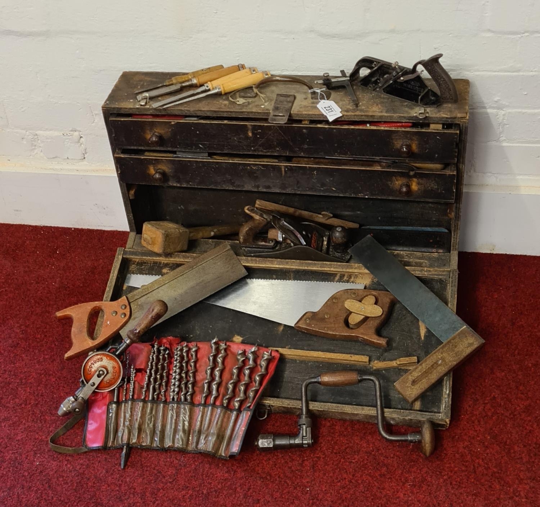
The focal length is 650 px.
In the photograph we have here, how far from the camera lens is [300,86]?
2.24 meters

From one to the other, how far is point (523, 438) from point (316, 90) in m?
1.32

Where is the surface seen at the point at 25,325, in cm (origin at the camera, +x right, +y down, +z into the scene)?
(-97, 28, 257)

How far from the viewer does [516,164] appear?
243cm

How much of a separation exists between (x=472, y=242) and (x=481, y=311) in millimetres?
342

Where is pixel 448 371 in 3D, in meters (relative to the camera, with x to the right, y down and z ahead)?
(0.57, 0.38, 2.09)

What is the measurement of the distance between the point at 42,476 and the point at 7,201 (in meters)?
1.34

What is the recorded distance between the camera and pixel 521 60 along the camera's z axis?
2.18 metres

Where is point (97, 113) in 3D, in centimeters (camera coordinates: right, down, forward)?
(-68, -55, 258)

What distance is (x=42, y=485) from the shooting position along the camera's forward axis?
2.08m

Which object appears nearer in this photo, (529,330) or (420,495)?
(420,495)

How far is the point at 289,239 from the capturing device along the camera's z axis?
2.36 metres

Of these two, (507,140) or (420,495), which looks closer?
(420,495)

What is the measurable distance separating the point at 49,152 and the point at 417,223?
1531mm

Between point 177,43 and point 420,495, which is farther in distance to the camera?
point 177,43

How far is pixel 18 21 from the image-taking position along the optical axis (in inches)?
93.0

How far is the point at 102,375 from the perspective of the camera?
2.11 m

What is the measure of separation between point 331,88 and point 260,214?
50cm

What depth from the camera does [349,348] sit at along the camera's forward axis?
221cm

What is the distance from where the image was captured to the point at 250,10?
2.21 m

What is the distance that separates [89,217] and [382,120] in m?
1.47
